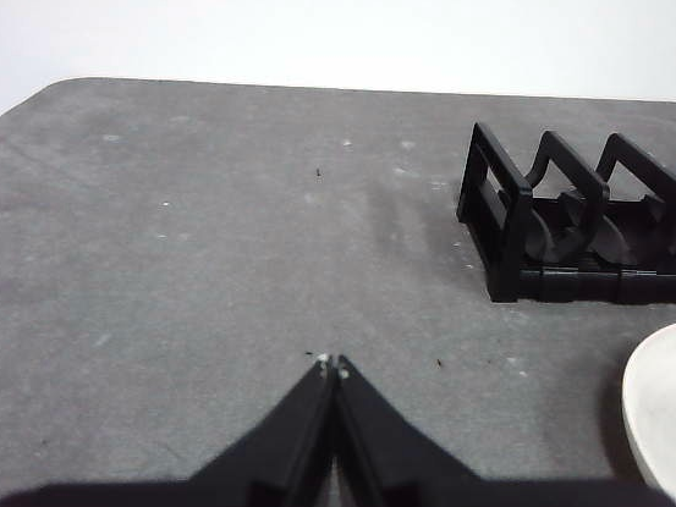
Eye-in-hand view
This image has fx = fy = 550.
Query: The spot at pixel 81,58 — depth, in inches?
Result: approx. 29 in
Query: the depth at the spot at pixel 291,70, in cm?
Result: approx. 74 cm
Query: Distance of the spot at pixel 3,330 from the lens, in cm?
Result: approx. 31 cm
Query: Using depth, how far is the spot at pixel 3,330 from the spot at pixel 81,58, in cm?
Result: approx. 53 cm
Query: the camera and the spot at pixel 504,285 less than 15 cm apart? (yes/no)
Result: no
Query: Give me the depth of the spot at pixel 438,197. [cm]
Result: approx. 48 cm
